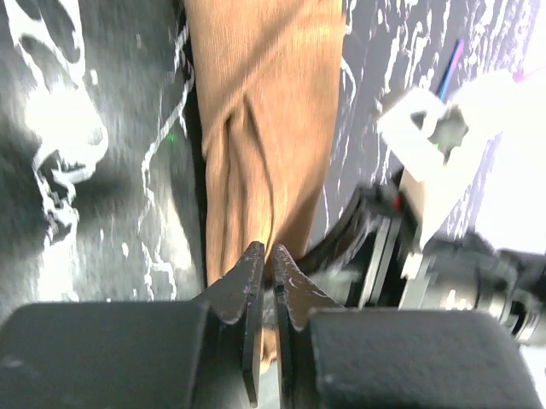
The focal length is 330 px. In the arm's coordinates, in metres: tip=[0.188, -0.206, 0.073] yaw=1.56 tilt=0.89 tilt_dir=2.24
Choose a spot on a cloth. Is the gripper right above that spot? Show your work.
Cloth: pixel (268, 55)
Going straight down, the gripper lands at: (191, 211)
Offset right in the picture ≈ 0.026 m
Offset up in the picture ≈ 0.083 m
Picture right, in the arm's axes = (cos(yaw), sin(yaw)) = (cos(1.56), sin(1.56)) = (0.011, 1.000)
Picture up, in the arm's axes = (-sin(yaw), cos(yaw)) = (-1.000, 0.011)
Move = offset right × picture right + offset up × picture up = 0.026 × (0.011, 1.000) + 0.083 × (-1.000, 0.011) = (-0.083, 0.027) m
New position = tip + move = (0.188, -0.206) + (-0.083, 0.027) = (0.105, -0.179) m
Distance to move = √((-0.083)² + 0.027²) = 0.087 m
Lined up (within 0.02 m)? 0.087 ≥ 0.02, so no
